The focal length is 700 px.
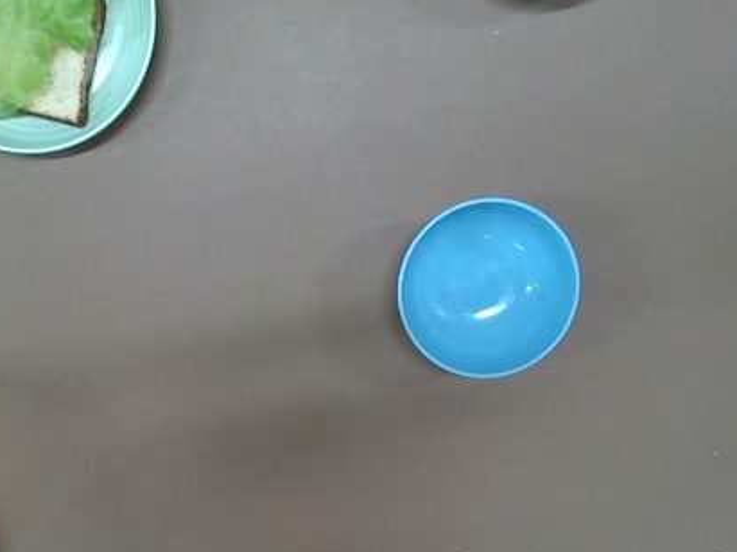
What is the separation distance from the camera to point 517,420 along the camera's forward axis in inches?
23.34

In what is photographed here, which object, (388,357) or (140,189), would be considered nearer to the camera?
(140,189)

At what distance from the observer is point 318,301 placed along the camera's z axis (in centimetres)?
56.5

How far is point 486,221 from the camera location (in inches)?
21.50

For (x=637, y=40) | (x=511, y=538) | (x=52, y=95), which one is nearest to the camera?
(x=52, y=95)

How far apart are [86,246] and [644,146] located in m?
0.445

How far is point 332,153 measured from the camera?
0.549 meters

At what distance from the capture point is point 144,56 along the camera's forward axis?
0.514 metres

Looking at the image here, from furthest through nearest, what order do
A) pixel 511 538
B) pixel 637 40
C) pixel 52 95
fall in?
pixel 511 538 → pixel 637 40 → pixel 52 95

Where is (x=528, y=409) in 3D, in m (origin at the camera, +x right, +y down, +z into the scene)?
(0.133, 0.113, 0.592)

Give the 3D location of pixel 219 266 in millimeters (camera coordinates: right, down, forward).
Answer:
(-120, -8, 555)

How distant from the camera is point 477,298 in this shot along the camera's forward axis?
564mm

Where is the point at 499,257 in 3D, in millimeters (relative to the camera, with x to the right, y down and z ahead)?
(101, -14, 557)

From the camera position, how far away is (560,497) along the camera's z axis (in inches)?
23.87

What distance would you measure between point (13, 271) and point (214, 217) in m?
0.172

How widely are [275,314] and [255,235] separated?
0.066 m

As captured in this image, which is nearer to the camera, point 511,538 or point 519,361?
point 519,361

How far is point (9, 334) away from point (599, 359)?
0.490 metres

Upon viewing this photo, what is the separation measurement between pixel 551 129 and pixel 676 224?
0.418 ft

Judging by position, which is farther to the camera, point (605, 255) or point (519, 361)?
point (605, 255)

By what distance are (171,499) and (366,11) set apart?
0.428 metres

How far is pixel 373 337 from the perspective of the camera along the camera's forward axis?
574mm

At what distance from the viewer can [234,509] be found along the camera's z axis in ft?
1.926
